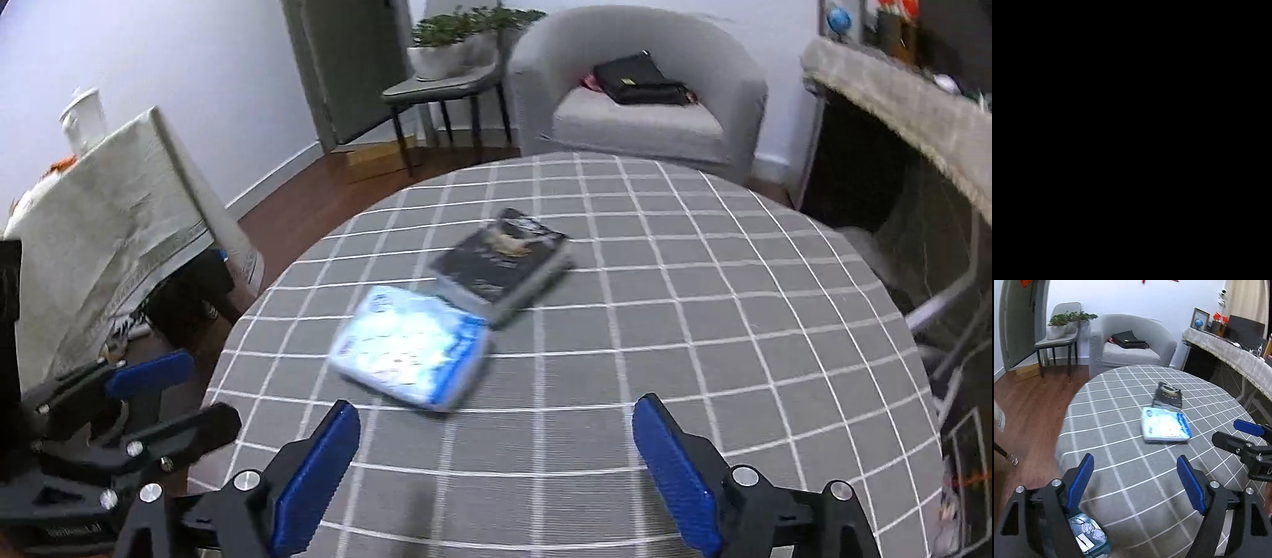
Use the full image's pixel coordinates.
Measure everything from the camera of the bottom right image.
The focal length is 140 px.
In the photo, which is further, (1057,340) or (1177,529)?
(1057,340)

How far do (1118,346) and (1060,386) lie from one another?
0.663 m

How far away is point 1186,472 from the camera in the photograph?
8.5cm

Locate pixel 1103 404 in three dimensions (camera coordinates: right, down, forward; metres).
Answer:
(-0.054, -0.027, 0.240)

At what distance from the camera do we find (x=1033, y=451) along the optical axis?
2.137ft

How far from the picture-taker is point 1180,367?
1.547m

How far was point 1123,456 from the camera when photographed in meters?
0.170

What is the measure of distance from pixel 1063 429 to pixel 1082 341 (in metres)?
1.590

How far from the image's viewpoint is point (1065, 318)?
86.5cm

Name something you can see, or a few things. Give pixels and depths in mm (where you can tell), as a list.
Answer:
- round table (1126, 473): 153 mm
- blue bin (1089, 537)
- blue-and-white packet (1165, 426): 199 mm
- dark book (1168, 394): 254 mm

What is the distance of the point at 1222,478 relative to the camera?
0.159 meters

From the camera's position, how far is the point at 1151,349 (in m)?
1.194

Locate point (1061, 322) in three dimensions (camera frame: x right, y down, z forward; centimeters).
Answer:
(-63.6, -86.0, 85.8)

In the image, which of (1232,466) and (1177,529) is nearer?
(1177,529)

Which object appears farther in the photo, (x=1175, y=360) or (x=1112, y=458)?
(x=1175, y=360)

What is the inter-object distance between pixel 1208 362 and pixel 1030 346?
9.852ft

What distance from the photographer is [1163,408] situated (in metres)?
0.238

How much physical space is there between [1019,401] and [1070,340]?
725mm
